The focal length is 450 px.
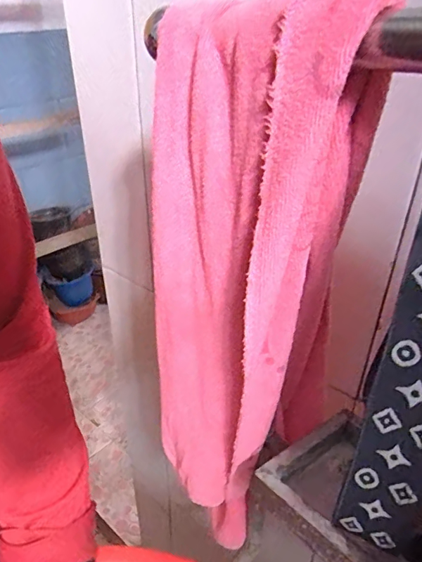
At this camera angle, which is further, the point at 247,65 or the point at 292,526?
the point at 292,526

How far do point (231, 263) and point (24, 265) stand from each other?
13.3 centimetres

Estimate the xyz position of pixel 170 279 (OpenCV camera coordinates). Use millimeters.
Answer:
(-26, 0, 283)

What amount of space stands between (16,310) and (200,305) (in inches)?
4.73

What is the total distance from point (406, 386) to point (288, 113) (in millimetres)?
112

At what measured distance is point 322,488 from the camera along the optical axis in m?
0.295

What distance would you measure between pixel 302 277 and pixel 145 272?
0.313 meters

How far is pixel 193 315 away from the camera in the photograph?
0.280 metres

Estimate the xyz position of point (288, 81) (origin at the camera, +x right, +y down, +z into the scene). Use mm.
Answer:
(28, -73, 180)

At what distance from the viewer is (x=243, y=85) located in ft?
0.677

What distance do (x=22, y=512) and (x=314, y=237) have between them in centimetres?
26.2

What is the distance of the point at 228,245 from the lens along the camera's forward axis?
239 mm

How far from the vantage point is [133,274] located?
0.534m

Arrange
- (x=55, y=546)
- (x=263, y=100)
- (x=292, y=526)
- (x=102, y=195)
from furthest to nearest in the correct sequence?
(x=102, y=195) → (x=55, y=546) → (x=292, y=526) → (x=263, y=100)

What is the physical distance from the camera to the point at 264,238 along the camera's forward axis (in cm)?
20.0

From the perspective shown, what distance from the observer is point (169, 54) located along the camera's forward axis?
235mm

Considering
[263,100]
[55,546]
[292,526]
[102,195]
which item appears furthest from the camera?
[102,195]

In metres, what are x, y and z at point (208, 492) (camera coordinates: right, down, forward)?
(-0.002, 0.165, 0.335)

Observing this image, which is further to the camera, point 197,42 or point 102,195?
point 102,195

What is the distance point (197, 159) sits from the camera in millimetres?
238

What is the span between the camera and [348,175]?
21.4 centimetres

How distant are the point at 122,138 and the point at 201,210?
0.245 m

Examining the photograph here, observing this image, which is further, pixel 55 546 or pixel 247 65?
pixel 55 546
